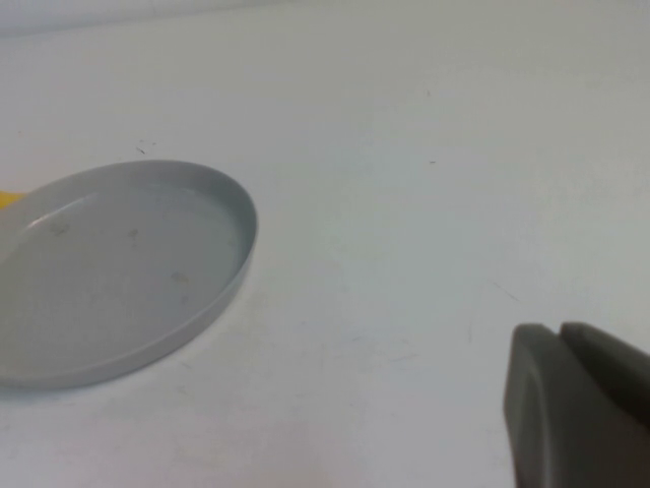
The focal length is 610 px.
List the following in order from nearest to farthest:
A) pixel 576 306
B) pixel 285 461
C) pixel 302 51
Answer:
1. pixel 285 461
2. pixel 576 306
3. pixel 302 51

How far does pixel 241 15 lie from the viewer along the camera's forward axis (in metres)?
0.66

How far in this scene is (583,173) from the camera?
15.63 inches

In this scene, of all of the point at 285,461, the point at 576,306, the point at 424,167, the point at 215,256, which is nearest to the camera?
the point at 285,461

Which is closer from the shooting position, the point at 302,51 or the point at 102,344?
the point at 102,344

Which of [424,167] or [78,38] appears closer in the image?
[424,167]

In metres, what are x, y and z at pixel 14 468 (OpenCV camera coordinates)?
(-0.137, 0.094, 0.276)

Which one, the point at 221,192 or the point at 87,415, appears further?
the point at 221,192

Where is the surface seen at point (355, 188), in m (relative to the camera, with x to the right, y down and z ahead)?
(0.022, -0.046, 0.408)

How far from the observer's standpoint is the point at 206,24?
645 millimetres

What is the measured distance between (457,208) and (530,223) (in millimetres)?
44

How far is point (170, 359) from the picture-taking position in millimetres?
313

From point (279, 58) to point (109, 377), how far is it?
36.6 cm

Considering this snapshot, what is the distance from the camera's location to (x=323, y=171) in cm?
42.6

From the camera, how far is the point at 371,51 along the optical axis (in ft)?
1.85

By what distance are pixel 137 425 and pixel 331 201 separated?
0.18 metres

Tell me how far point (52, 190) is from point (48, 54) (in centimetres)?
28.1

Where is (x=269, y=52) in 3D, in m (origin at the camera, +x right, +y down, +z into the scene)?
(-0.050, -0.193, 0.582)

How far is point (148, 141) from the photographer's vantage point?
18.80 inches

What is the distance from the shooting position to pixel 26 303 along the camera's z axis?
353 millimetres

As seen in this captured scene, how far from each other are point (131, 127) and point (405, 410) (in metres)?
0.34

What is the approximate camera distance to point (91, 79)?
570 mm

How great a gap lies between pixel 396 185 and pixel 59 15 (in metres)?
0.48
